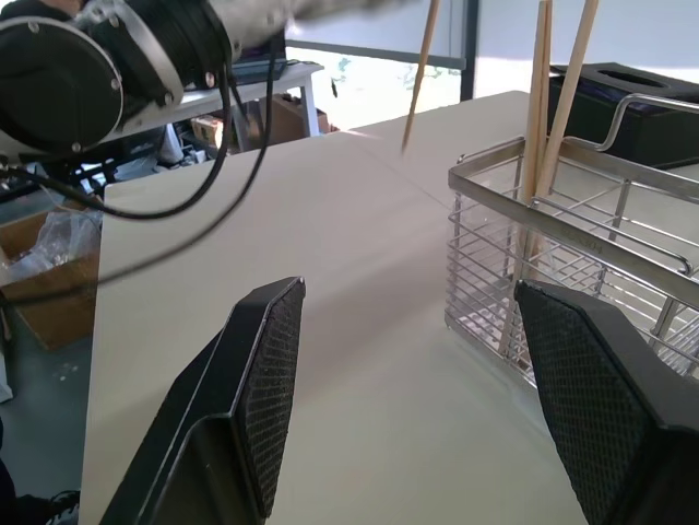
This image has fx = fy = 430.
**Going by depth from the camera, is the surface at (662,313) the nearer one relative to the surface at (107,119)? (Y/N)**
Y

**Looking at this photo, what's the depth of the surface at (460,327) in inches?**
about 13.6 inches

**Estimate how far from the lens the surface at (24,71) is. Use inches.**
about 8.0 inches

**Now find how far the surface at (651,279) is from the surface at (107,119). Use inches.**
about 10.8 inches

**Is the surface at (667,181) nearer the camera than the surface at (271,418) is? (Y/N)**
N

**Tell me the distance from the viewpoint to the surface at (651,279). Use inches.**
about 7.0 inches

